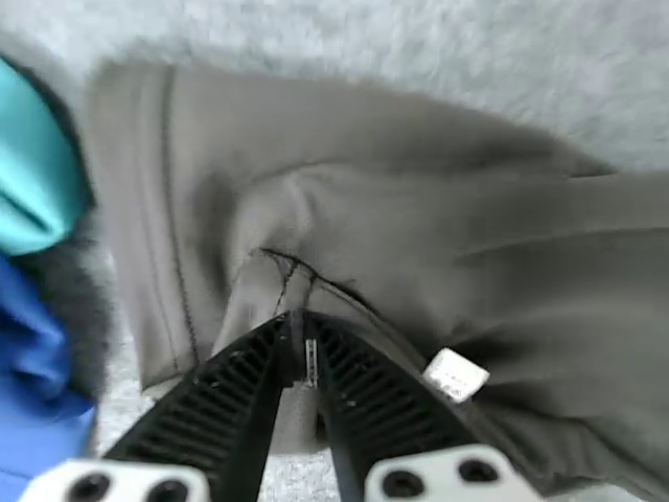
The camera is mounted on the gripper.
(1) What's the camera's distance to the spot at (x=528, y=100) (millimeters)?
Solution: Close to 124 millimeters.
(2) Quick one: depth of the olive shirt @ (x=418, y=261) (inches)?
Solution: 5.3 inches.
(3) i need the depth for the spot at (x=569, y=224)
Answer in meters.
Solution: 0.130 meters.
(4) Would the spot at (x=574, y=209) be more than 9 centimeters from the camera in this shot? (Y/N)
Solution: Y
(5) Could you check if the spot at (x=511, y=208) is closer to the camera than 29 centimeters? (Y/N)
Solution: Y
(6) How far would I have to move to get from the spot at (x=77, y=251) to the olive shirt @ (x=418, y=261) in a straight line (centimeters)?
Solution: approx 10.4 centimeters
